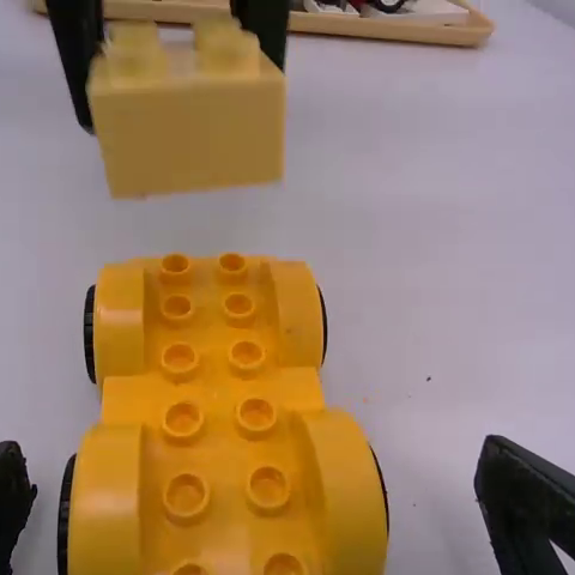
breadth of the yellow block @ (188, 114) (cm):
3
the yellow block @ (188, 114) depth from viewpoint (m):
0.08
